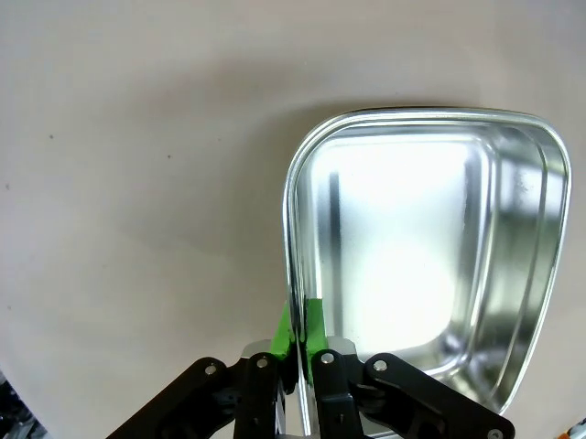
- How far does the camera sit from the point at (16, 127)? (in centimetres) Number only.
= 14.1
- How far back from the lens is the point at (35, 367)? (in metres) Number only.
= 0.196
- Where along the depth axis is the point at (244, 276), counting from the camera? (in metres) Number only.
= 0.174
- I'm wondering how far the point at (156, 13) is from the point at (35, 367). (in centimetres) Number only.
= 27.3
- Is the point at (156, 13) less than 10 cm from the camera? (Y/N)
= N
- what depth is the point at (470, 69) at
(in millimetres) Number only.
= 145
